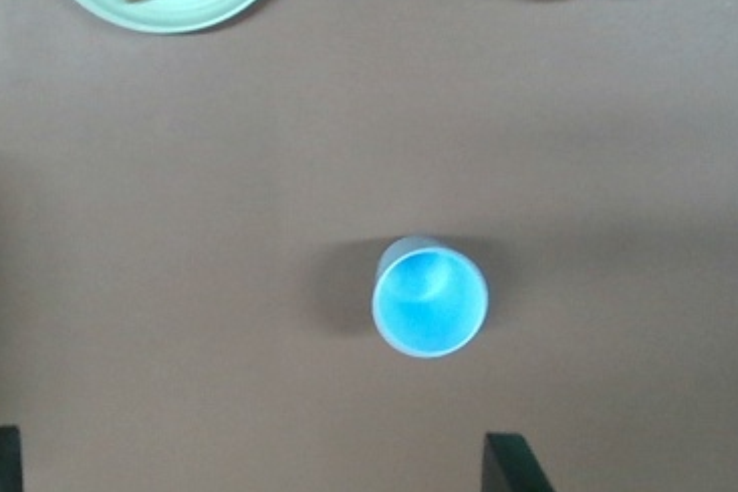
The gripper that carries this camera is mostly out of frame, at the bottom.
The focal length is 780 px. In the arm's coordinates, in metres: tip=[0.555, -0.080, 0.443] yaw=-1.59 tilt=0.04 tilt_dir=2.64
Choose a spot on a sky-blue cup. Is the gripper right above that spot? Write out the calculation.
Sky-blue cup: at (428, 293)
Going straight down, the gripper lands at: (301, 188)
Offset right in the picture ~ 0.096 m
Offset up in the picture ~ -0.081 m
Picture right, in the arm's axes = (cos(yaw), sin(yaw)) = (cos(-1.59), sin(-1.59)) = (-0.019, -1.000)
Picture up, in the arm's axes = (-sin(yaw), cos(yaw)) = (1.000, -0.019)
Move = offset right * picture right + offset up * picture up = 0.096 * (-0.019, -1.000) + (-0.081) * (1.000, -0.019) = (-0.083, -0.094) m
Target = tip + move = (0.555, -0.080) + (-0.083, -0.094) = (0.472, -0.174) m
Length of the move = sqrt((-0.083)**2 + (-0.094)**2) = 0.125 m
Lined up (within 0.02 m)? 0.125 >= 0.02, so no
